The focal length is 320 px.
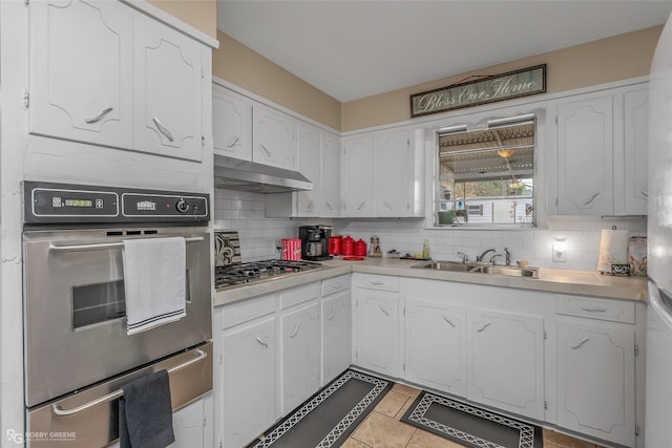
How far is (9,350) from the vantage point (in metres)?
1.00

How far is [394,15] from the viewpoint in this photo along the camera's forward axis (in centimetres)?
199

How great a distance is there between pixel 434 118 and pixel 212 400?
272 centimetres

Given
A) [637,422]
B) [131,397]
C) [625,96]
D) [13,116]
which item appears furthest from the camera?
[625,96]

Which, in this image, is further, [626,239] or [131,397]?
[626,239]

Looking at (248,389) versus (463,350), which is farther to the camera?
(463,350)

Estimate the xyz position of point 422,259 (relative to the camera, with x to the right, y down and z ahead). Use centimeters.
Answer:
(82, 34, 302)

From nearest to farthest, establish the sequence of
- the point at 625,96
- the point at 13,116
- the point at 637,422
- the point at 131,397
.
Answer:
the point at 13,116, the point at 131,397, the point at 637,422, the point at 625,96

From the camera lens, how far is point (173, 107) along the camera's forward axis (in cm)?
147

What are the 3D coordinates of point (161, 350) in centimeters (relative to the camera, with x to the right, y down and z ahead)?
(-75, 55, 138)

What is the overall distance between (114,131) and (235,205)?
1.32m

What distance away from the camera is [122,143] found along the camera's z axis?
1.29 metres

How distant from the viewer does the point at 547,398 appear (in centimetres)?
202

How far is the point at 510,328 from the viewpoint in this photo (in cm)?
212

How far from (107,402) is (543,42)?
3.26 metres

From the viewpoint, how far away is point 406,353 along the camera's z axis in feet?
8.28

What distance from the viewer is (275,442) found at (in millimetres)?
1927

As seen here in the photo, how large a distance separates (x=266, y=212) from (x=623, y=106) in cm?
272

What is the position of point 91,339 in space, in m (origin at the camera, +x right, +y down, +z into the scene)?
(-0.88, 0.42, 1.15)

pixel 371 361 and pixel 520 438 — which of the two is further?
pixel 371 361

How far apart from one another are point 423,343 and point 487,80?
220 cm

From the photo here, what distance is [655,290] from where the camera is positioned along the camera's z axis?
105 cm

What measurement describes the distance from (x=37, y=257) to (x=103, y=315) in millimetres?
298
